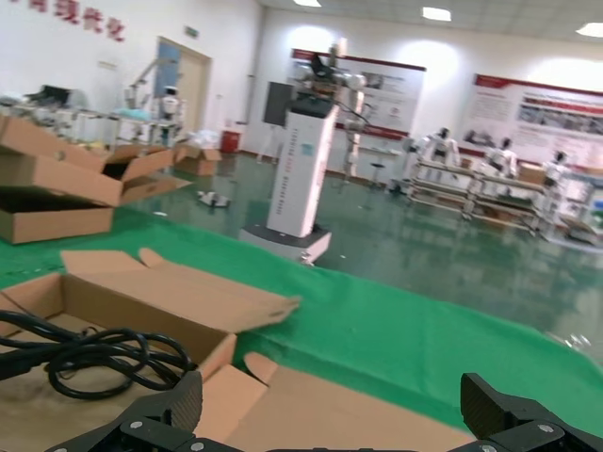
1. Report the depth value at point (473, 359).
approximately 55.5 centimetres
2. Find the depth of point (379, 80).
approximately 666.2 centimetres
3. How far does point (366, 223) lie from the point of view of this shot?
approximately 468.2 centimetres
